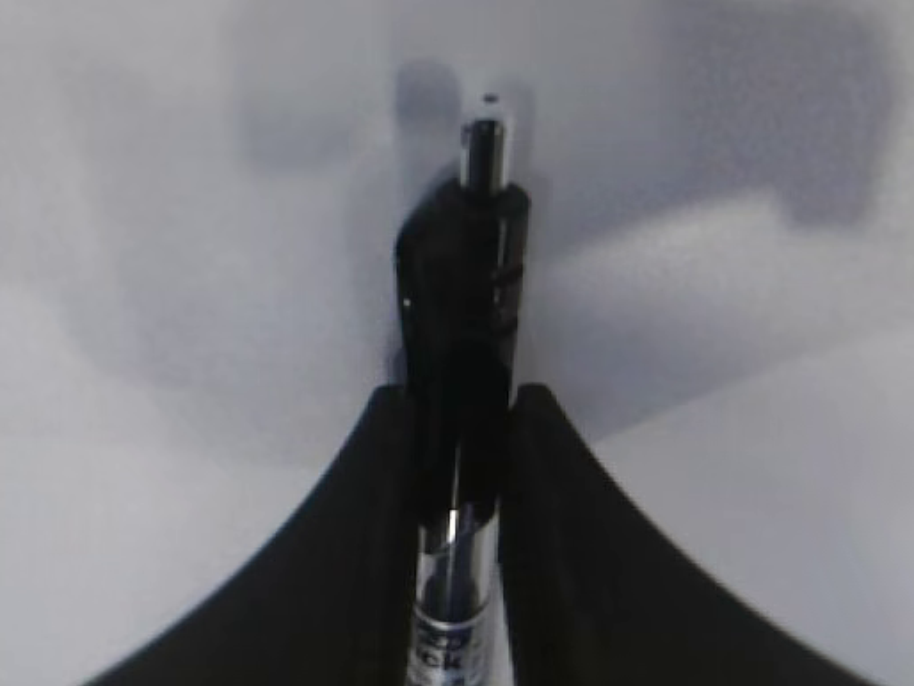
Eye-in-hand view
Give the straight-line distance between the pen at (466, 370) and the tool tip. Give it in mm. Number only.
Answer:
16
